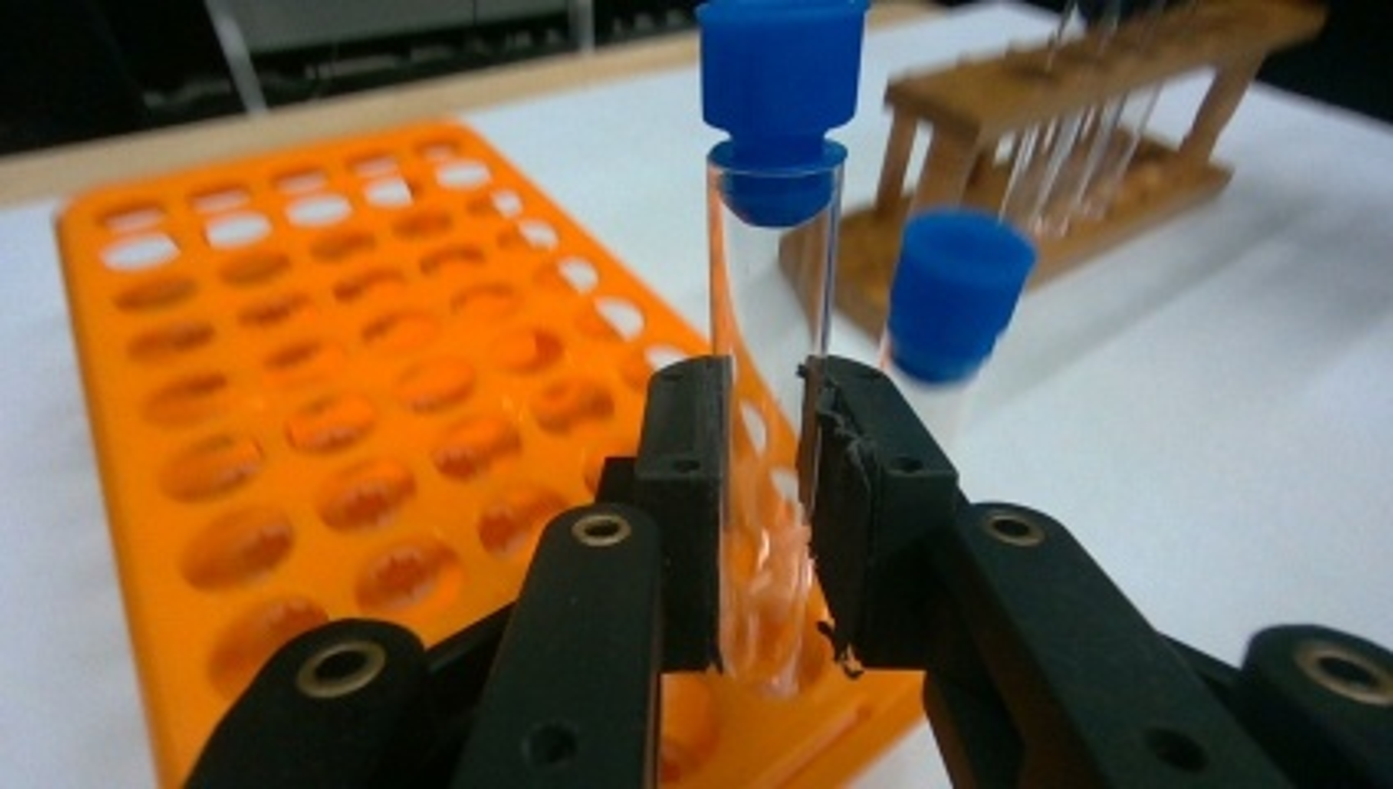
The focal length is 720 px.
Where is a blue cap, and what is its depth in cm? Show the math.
Location: (964, 267)
Edges: (896, 273), (1008, 321)
Size in the image = sqrt((1008 - 896)^2 + (321 - 273)^2) = 122 px
Actual size ≈ 1.4 cm
Distance from the camera = focal length * actual size / size in the image = 720 * 1.4 / 122 = 8.3 cm
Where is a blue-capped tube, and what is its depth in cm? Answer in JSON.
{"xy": [780, 44], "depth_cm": 5.7}
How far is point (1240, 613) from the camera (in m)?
0.19
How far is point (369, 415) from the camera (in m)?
0.15
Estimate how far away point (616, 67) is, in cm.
48.7
